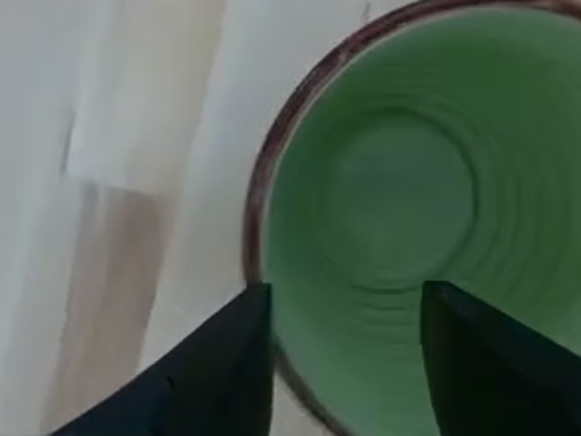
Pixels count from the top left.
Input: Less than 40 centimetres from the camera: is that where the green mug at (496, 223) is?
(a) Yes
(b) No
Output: a
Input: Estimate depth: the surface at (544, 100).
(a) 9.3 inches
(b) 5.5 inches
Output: b
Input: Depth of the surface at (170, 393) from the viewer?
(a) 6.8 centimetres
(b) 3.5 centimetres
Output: a
